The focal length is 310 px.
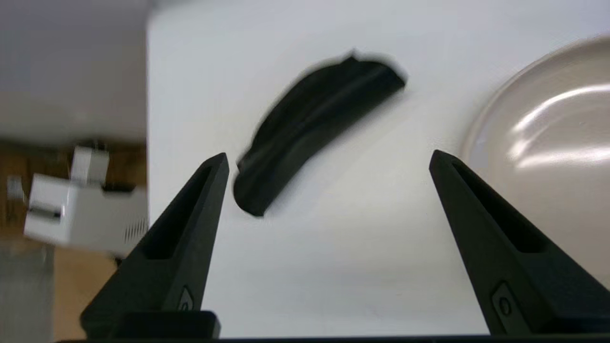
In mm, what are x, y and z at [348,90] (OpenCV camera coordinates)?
(35, -79, 283)

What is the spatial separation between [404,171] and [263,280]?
7.10 inches

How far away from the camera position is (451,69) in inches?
11.38

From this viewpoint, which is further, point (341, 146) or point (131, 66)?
point (131, 66)

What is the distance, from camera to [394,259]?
282 mm

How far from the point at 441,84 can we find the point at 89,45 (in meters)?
0.467

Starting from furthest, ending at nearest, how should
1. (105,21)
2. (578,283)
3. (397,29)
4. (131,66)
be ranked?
1. (131,66)
2. (105,21)
3. (397,29)
4. (578,283)

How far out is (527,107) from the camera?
253 mm

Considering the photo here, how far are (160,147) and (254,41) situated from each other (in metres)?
0.175

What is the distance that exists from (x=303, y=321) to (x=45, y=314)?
1652 mm

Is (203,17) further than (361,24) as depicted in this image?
Yes

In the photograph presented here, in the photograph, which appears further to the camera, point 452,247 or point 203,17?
point 203,17

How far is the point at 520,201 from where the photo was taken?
0.825ft

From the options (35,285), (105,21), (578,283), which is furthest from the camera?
(35,285)

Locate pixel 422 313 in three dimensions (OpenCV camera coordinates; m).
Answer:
(0.100, 0.121, 0.269)

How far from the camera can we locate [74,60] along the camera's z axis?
461 mm

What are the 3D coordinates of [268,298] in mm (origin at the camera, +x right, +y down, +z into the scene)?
(-43, 127, 315)

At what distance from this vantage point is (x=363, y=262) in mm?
290

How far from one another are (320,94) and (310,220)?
4.90 inches

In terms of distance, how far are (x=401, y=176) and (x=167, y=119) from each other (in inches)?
11.60

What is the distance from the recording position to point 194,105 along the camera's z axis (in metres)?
0.378

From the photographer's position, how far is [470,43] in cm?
28.7

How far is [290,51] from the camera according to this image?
34.6 centimetres
